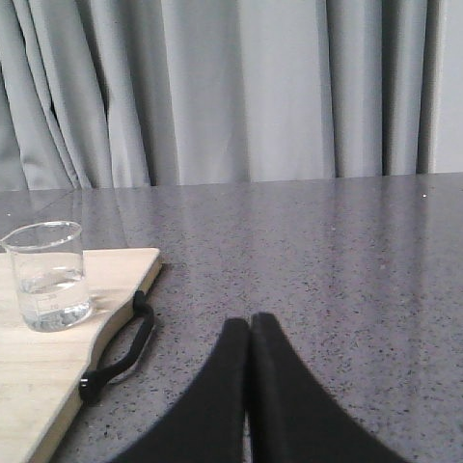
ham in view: False.
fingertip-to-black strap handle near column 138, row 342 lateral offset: Left 7 cm.
